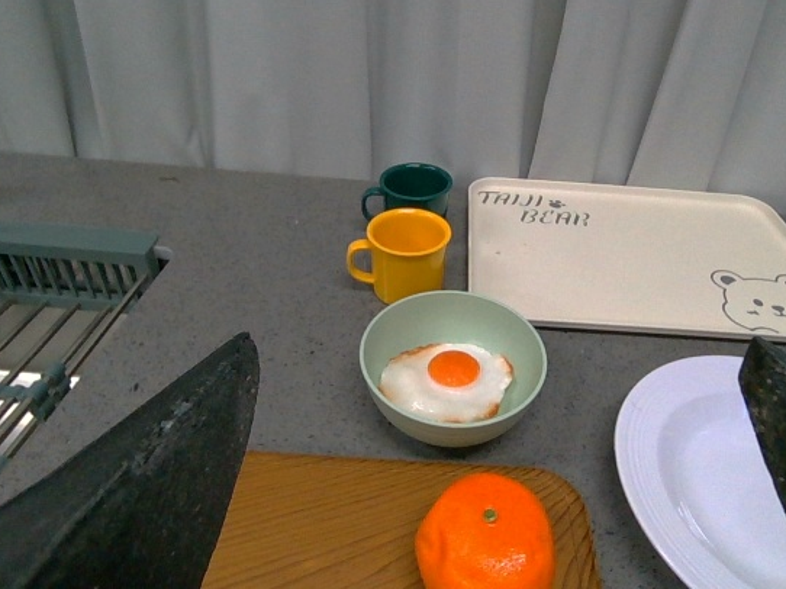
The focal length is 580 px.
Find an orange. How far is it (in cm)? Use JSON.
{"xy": [486, 531], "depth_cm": 29.4}
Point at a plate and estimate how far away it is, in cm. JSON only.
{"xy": [695, 473], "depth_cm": 40.1}
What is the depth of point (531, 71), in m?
0.671
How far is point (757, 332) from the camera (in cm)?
53.7
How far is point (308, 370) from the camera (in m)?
0.472
